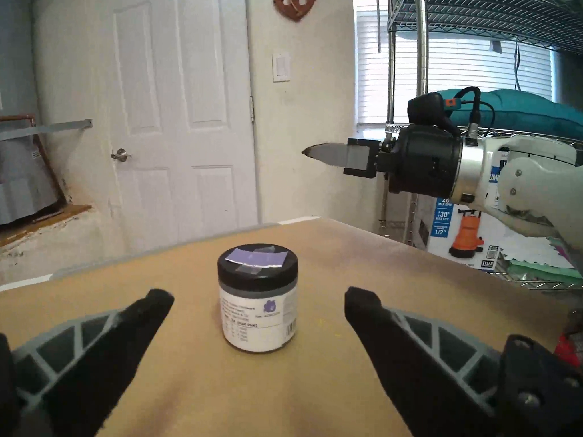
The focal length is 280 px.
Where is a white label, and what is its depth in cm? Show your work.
Location: (258, 325)
Edge pixels: (222, 319), (296, 318)
Span in pixels = √((296 - 222)² + (319 - 318)²) = 74 px
True span ≈ 6.6 cm
Depth = focal length · true span / span in pixels = 280 · 6.6 / 74 = 25.0 cm
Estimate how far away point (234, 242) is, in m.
0.492
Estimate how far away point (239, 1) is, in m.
1.040
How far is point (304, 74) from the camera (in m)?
1.055
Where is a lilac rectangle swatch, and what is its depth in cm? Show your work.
Location: (263, 260)
Edge pixels: (226, 256), (284, 260)
Span in pixels = √((284 - 226)² + (260 - 256)²) = 58 px
True span ≈ 5.2 cm
Depth = focal length · true span / span in pixels = 280 · 5.2 / 58 = 25.1 cm
